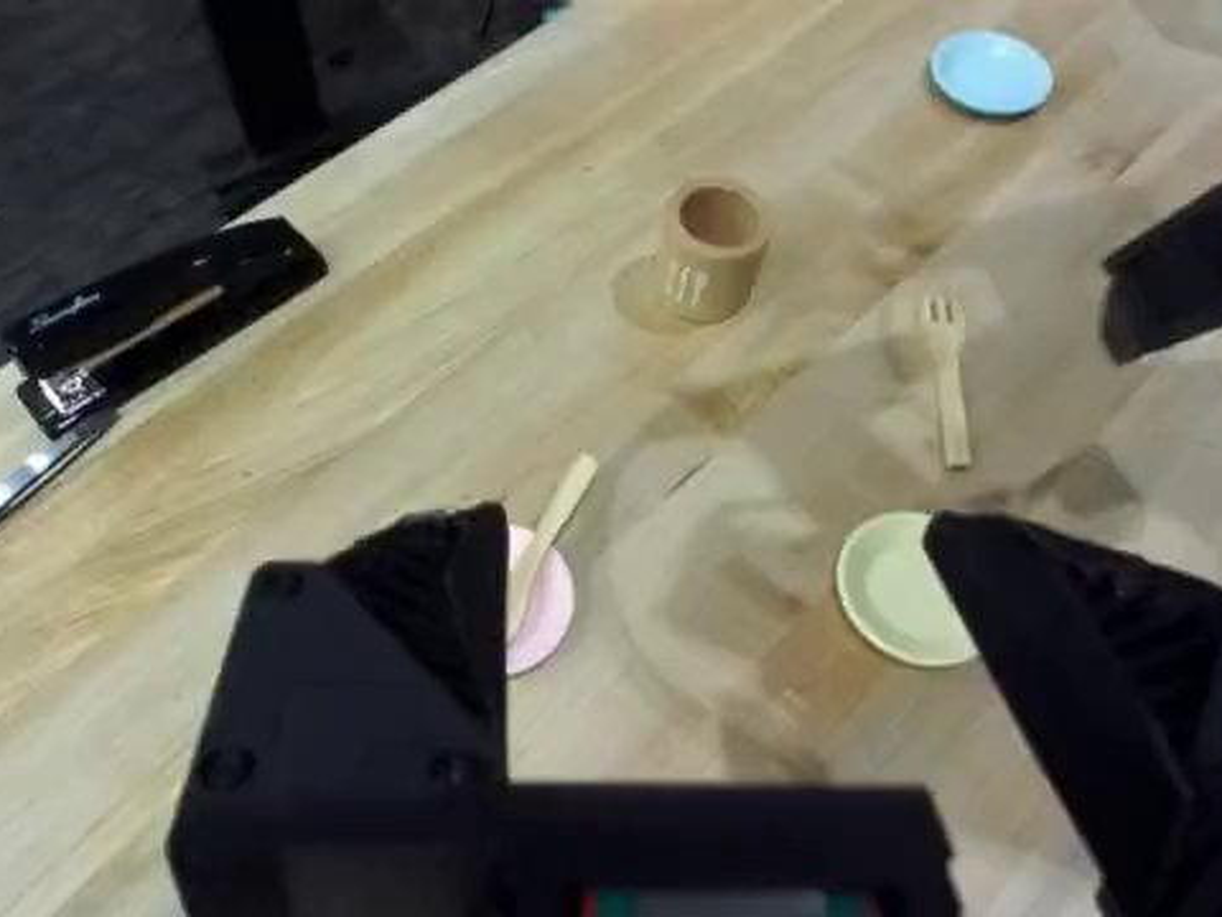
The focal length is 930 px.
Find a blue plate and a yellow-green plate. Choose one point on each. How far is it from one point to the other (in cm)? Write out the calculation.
Blue plate: at (994, 75), depth ≈ 63.1 cm
Yellow-green plate: at (897, 587), depth ≈ 46.2 cm
Offset in the image plane ≈ 35.4 cm
Depth offset = 63.1 - 46.2 = 16.9 cm
Total distance = √(offset in the image plane² + depth offset²) = √(35.4² + 16.9²) = 39.2 cm
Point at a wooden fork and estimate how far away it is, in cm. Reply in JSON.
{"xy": [948, 380], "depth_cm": 51.7}
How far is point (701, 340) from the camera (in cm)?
53.7
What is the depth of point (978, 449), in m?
0.502
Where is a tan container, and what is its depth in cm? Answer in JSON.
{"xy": [714, 245], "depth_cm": 53.0}
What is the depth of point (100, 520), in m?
0.484
